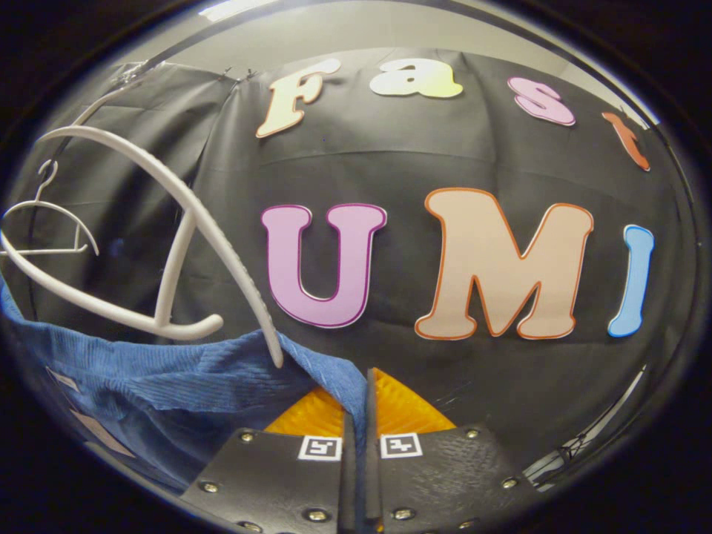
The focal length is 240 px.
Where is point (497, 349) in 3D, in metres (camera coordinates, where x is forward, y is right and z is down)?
(0.362, 0.269, 0.176)

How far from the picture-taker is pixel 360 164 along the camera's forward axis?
0.427 meters

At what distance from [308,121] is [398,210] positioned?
37.4 centimetres

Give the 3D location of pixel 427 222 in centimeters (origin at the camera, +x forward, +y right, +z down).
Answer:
(38.8, 12.4, -8.7)

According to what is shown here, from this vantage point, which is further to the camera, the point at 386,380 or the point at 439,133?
the point at 439,133

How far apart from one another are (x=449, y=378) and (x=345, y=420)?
1.296 ft

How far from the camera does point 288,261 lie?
1.635ft

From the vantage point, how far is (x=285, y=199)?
48.9 centimetres

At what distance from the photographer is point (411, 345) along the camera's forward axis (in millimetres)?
407

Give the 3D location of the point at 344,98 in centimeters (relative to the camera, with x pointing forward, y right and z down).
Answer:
(46.5, -3.1, -50.4)

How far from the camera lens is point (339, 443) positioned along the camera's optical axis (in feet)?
0.192

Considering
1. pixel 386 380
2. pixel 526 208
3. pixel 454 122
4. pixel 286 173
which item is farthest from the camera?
pixel 286 173

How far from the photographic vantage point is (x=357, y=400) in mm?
95

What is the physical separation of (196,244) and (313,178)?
39.2 cm

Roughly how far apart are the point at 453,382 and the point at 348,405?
1.293ft

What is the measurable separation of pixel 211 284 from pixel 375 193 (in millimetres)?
476

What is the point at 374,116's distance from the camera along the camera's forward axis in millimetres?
433

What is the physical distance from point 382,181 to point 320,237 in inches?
6.89

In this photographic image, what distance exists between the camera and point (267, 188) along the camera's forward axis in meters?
0.507

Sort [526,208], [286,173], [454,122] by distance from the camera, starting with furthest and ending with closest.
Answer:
[286,173] > [454,122] > [526,208]

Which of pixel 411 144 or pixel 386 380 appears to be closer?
pixel 386 380

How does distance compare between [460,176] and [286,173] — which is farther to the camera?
[286,173]

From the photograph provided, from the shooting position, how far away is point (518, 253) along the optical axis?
338mm
